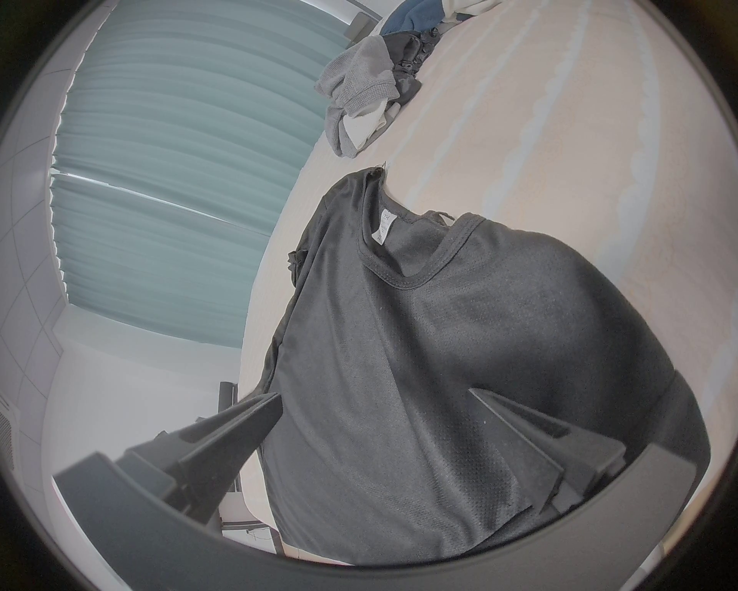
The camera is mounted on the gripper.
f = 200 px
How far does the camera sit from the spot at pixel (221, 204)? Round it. 120 centimetres
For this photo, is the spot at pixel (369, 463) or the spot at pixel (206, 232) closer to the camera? the spot at pixel (369, 463)
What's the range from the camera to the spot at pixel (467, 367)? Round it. 9 centimetres
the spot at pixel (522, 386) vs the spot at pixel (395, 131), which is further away the spot at pixel (395, 131)
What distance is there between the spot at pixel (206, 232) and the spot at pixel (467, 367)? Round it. 188 centimetres
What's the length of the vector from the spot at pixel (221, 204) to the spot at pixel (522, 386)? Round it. 178 centimetres
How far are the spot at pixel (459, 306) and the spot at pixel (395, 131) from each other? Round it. 26 centimetres
